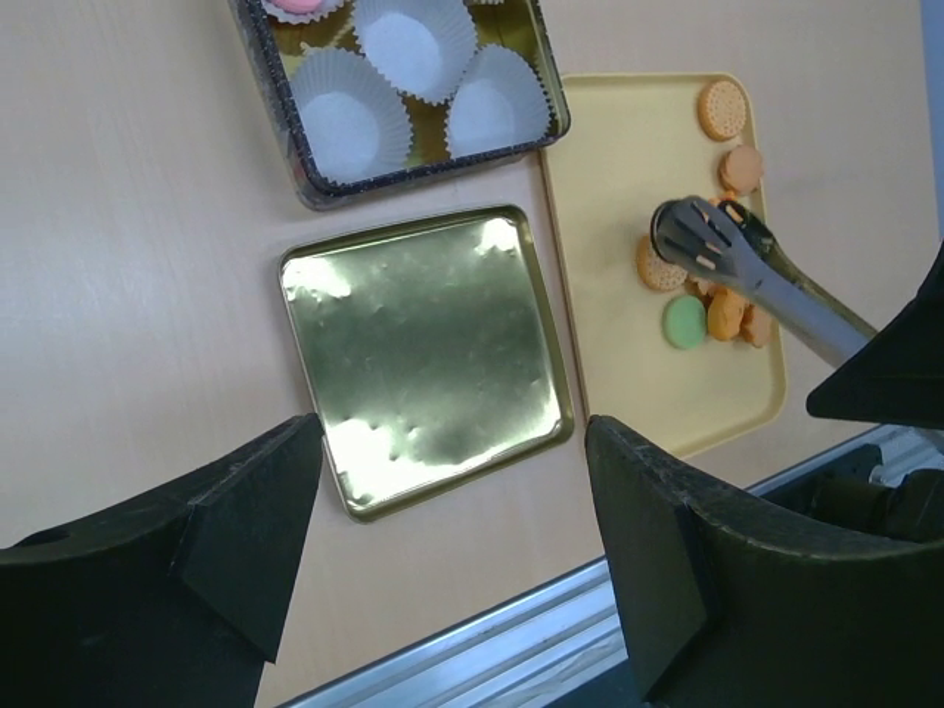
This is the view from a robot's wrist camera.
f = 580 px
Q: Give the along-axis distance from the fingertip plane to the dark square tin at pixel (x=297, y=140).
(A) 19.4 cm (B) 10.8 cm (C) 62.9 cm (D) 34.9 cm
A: (A)
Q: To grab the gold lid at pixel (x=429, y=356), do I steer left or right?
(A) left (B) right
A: (A)
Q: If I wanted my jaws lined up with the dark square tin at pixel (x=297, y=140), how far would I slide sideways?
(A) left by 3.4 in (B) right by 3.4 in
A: (A)
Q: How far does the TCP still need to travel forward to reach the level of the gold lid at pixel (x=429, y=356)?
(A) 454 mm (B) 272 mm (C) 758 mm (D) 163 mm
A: (D)
